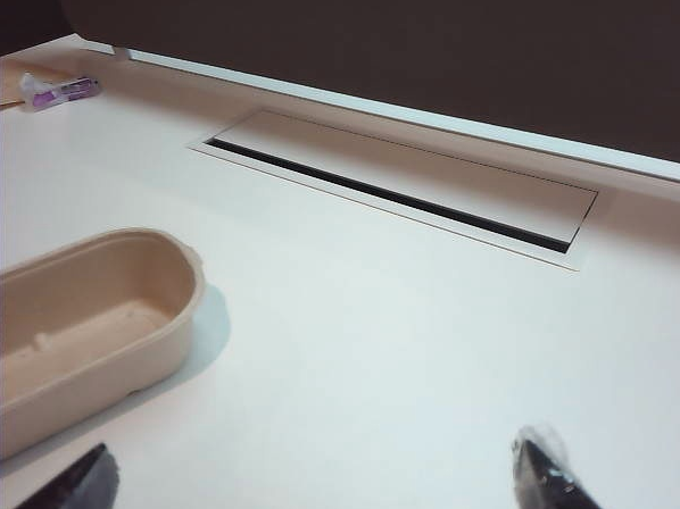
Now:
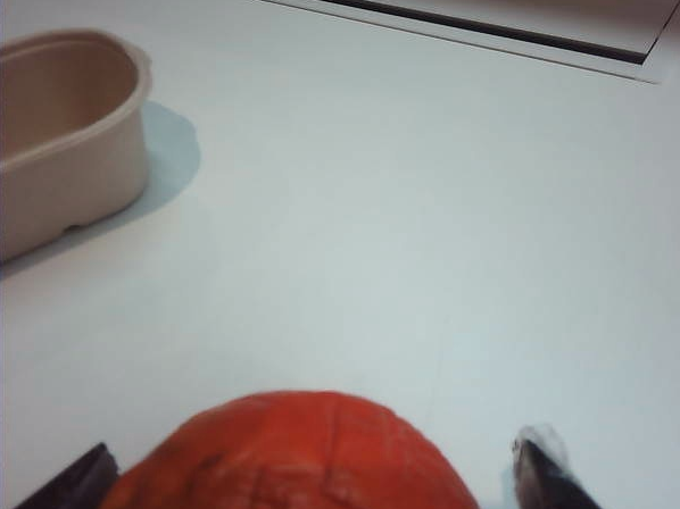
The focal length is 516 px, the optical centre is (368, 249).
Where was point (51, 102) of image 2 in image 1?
[114, 280]
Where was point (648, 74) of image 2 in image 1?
[570, 262]
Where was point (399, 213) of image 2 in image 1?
[385, 380]
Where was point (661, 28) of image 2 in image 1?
[582, 219]
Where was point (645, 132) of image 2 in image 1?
[566, 314]
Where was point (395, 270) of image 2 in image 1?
[382, 432]
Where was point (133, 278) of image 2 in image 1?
[183, 436]
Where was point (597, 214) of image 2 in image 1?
[529, 386]
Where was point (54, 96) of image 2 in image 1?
[116, 276]
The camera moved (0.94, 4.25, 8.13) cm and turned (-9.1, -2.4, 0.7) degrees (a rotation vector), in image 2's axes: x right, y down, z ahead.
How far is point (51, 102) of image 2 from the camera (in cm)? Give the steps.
In image 1: (114, 280)
Lens distortion: small
Corrected for the turn = (114, 280) rotated by (9.1, 2.4, -0.7) degrees = (140, 201)
Shift in y = 201 - 102 = 99 px
Pixels from centre = 201 - 249 = -48 px
Depth = (focal length · move down - pixels from centre · move ahead) / shift = (516 · 4.25 - (-48) · 8.13) / 99 = (2193 - (-390.24)) / 99 = 2583.24 / 99 = 26.1 cm
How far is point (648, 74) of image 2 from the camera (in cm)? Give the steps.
In image 1: (570, 262)
Lens distortion: small
Corrected for the turn = (570, 262) rotated by (9.1, 2.4, -0.7) degrees = (597, 176)
Shift in y = 176 - 74 = 102 px
Pixels from centre = 176 - 249 = -73 px
Depth = (focal length · move down - pixels from centre · move ahead) / shift = (516 · 4.25 - (-73) · 8.13) / 102 = (2193 - (-593.49)) / 102 = 2786.49 / 102 = 27.3 cm
